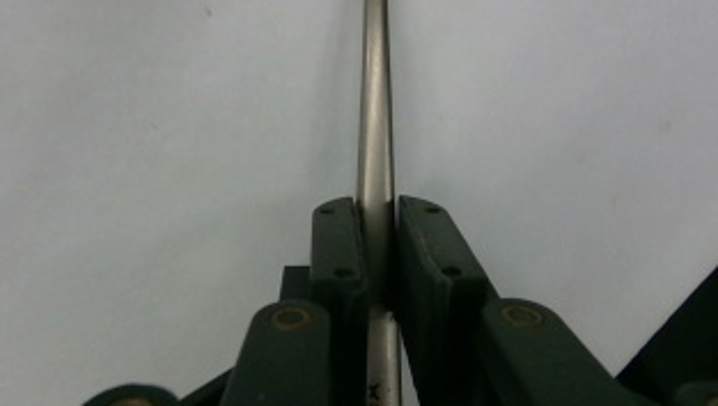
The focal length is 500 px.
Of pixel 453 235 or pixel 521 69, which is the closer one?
pixel 453 235

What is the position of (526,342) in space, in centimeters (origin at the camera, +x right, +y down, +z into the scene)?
(2.2, 1.8, 6.5)

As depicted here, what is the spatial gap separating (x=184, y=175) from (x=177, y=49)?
29 millimetres

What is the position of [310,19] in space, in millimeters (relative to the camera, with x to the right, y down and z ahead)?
(-11, -42, 114)

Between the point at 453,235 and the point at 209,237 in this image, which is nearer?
the point at 453,235

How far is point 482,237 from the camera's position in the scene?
124mm

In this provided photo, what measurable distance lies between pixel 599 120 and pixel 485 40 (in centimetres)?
3.4

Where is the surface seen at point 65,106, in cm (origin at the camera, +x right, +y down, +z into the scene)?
(-6.7, -2.2, 11.0)

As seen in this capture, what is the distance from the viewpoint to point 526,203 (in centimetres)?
12.4

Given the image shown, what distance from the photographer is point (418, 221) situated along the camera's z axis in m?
0.091

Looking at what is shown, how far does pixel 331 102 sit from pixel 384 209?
33mm

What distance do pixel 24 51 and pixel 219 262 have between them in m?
0.065

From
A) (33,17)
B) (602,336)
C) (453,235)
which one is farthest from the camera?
(602,336)

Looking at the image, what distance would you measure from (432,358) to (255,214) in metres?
0.058

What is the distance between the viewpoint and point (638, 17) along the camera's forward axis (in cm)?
12.2

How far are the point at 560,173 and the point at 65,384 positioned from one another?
0.431 feet

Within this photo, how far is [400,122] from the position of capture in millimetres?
118

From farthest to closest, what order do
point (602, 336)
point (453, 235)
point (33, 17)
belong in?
point (602, 336)
point (33, 17)
point (453, 235)

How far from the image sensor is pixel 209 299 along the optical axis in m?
0.118

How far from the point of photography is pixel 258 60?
0.114m

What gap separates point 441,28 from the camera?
0.117 meters

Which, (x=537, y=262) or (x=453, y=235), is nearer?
(x=453, y=235)

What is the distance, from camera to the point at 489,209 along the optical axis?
0.123m
